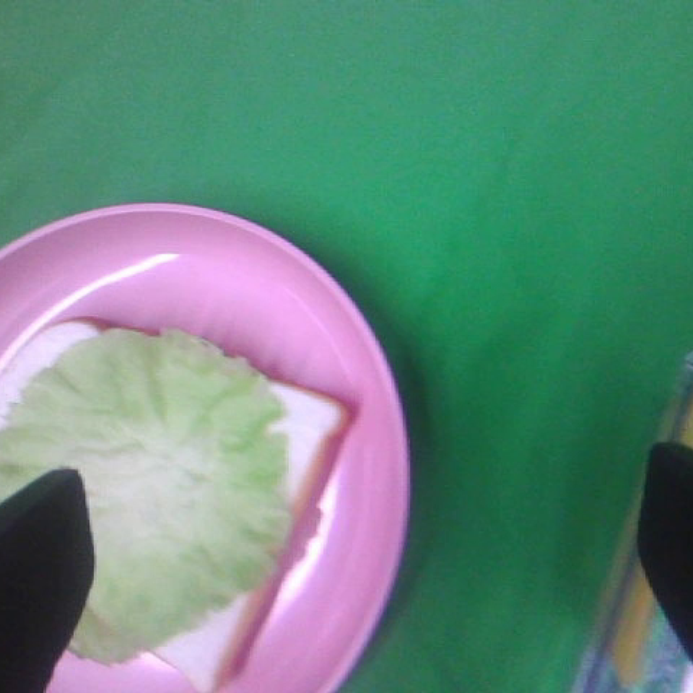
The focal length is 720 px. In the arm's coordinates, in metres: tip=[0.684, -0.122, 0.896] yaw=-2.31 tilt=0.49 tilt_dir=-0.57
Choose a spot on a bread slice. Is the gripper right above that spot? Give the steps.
Bread slice: at (202, 653)
Going straight down, the gripper lands at: (378, 452)
Error right in the picture ≈ -0.061 m
Error up in the picture ≈ -0.069 m
Picture right, in the arm's axes = (cos(yaw), sin(yaw)) = (cos(-2.31), sin(-2.31)) = (-0.674, -0.739)
Picture up, in the arm's axes = (-sin(yaw), cos(yaw)) = (0.739, -0.674)
Move = error right · picture right + error up · picture up = -0.061 · (-0.674, -0.739) + (-0.069) · (0.739, -0.674) = (-0.010, 0.092) m
Target = tip + move = (0.684, -0.122) + (-0.010, 0.092) = (0.674, -0.030) m
Distance to move = √((-0.010)² + 0.092²) = 0.093 m
Lined up (within 0.02 m)? 0.093 ≥ 0.02, so no
